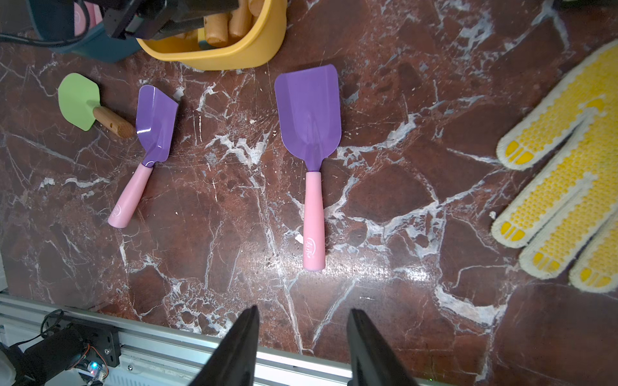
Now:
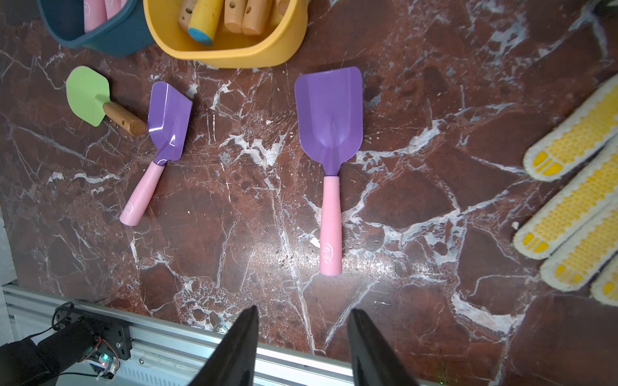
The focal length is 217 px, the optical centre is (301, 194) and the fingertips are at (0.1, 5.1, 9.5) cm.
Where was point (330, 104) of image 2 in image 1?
[310, 102]
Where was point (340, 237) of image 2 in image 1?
[323, 232]
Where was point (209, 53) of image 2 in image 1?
[191, 54]
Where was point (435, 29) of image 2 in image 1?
[407, 27]
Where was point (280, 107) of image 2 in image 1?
[263, 107]
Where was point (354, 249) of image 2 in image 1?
[338, 245]
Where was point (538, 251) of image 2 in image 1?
[515, 239]
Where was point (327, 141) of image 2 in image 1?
[308, 137]
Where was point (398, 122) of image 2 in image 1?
[376, 117]
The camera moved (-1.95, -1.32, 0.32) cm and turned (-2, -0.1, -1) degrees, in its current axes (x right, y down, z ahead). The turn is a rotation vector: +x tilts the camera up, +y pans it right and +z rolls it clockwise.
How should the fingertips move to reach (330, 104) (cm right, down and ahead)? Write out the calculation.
In image 1: (310, 102)
Lens distortion: small
With the camera's turn undone = (310, 102) rotated by (2, 0.1, 1) degrees = (312, 93)
Shift in x = 312 - 330 = -18 px
Pixels from centre = 312 - 301 = 11 px
Depth = (focal length · move right - pixels from centre · move ahead) / shift = (217 · (-1.95) - 11 · 0.32) / (-18) = (-423.15 - 3.52) / (-18) = -426.67 / (-18) = 23.7 cm
Right of the camera ≈ 3.1 cm
Down from the camera ≈ -9.1 cm
Offset = (right, down, depth) - fingertips = (3.1, -9.1, 23.7) - (0.1, 5.1, 9.5) = (3.0, -14.2, 14.2) cm
Between the fingers? no
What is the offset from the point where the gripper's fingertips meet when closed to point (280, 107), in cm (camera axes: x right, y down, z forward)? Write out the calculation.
In image 1: (263, 107)
Lens distortion: small
With the camera's turn undone = (263, 107) rotated by (2, 0.1, 1) degrees = (264, 97)
Shift in x = 264 - 280 = -16 px
Pixels from centre = 264 - 301 = -37 px
Depth = (focal length · move right - pixels from centre · move ahead) / shift = (217 · (-1.95) - (-37) · 0.32) / (-16) = (-423.15 - (-11.84)) / (-16) = -411.31 / (-16) = 25.7 cm
Right of the camera ≈ -2.5 cm
Down from the camera ≈ -9.5 cm
Offset = (right, down, depth) - fingertips = (-2.5, -9.5, 25.7) - (0.1, 5.1, 9.5) = (-2.6, -14.6, 16.2) cm
Between the fingers? no
